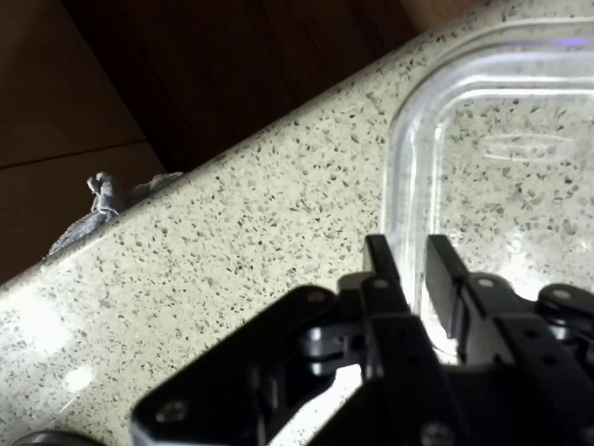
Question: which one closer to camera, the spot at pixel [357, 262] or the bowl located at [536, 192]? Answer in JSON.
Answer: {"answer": "bowl located at [536, 192]"}

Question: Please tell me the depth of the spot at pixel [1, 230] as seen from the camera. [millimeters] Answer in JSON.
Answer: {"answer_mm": 668}

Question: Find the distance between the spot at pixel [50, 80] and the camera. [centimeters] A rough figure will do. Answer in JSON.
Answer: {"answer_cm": 93}

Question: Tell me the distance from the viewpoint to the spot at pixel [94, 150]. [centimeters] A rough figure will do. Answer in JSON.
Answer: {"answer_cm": 93}

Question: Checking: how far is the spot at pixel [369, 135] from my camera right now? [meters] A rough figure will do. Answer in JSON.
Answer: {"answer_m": 0.25}

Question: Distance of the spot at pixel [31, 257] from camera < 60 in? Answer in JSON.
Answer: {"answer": true}

